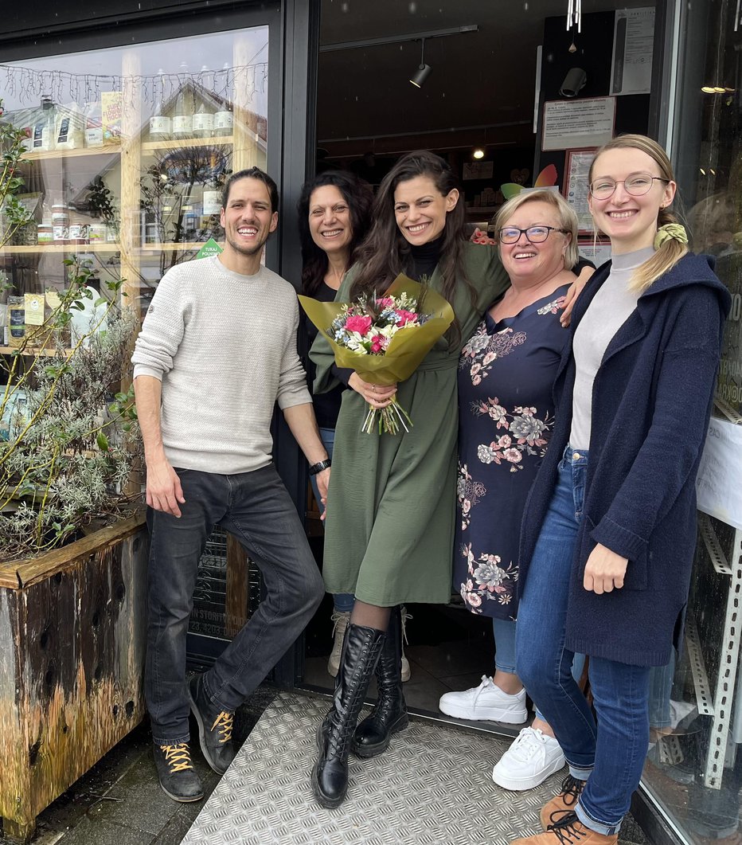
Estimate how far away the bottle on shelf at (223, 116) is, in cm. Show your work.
Endpoints: (224, 101), (224, 136)
Actual span ≈ 14.5 cm
Span in pixels = 136 − 101 = 35 px
Focal length ≈ 700 px
Depth = focal length × actual span ÷ span in pixels = 700 × 14.5 ÷ 35 = 290.0 cm
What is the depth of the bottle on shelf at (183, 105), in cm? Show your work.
Endpoints: (184, 80), (183, 138)
Actual span ≈ 25.3 cm
Span in pixels = √((184 − 183)² + (138 − 80)²) = 58 px
Depth = focal length × actual span ÷ span in pixels = 700 × 25.3 ÷ 58 = 305.3 cm
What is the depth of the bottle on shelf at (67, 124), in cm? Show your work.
Endpoints: (73, 103), (73, 149)
Actual span ≈ 21.2 cm
Span in pixels = 149 − 103 = 46 px
Depth = focal length × actual span ÷ span in pixels = 700 × 21.2 ÷ 46 = 322.6 cm
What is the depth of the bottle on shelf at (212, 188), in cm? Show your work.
Endpoints: (214, 152), (210, 217)
Actual span ≈ 28.0 cm
Span in pixels = √((214 − 210)² + (217 − 152)²) = 65 px
Depth = focal length × actual span ÷ span in pixels = 700 × 28.0 ÷ 65 = 301.5 cm
